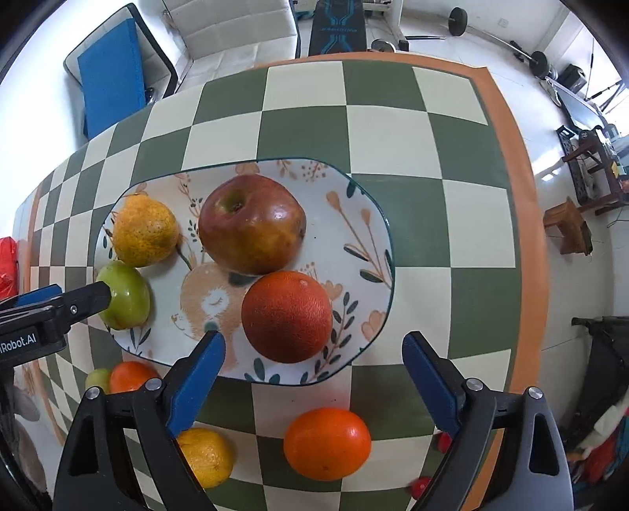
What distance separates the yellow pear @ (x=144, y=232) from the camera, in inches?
5.5 inches.
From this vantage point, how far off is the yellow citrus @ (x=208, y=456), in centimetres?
13.4 centimetres.
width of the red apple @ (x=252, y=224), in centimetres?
5.9 centimetres.
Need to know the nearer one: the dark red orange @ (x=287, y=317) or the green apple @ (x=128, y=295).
The dark red orange.
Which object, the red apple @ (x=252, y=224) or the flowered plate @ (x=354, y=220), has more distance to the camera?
The flowered plate.
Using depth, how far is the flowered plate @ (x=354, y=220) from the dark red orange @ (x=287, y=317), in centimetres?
8.1 centimetres.
